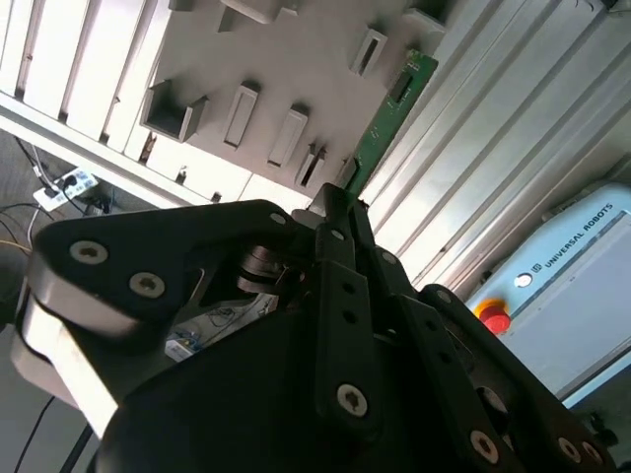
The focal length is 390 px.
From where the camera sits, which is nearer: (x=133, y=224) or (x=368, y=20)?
(x=133, y=224)

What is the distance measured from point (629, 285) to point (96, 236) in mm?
504

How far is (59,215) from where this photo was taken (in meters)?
1.311

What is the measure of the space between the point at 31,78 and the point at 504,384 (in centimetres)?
42.9

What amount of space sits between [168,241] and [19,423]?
1557mm

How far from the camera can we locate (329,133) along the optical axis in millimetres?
358

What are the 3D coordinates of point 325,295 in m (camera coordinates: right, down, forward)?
(0.003, 0.014, 0.089)

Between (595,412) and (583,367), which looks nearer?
(583,367)

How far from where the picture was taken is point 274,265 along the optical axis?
115 mm

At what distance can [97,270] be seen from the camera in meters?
0.072

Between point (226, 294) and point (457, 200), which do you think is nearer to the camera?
point (226, 294)

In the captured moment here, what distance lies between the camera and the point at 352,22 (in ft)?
1.027

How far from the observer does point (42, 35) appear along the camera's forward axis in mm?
329

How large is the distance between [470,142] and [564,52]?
3.97 inches

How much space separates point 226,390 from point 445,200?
0.368 meters

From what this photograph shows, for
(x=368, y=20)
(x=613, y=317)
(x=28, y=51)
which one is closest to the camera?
(x=368, y=20)

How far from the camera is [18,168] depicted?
1.249m

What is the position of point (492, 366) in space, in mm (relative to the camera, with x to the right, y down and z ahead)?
(47, 35, 103)

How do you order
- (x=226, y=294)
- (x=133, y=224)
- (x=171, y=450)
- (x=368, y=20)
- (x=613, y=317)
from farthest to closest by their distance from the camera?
(x=613, y=317) > (x=368, y=20) > (x=226, y=294) > (x=133, y=224) > (x=171, y=450)

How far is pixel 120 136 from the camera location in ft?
1.218

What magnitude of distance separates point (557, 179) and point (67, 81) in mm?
470

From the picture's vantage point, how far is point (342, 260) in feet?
0.367

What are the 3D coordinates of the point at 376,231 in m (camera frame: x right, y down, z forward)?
(0.066, -0.003, 0.418)
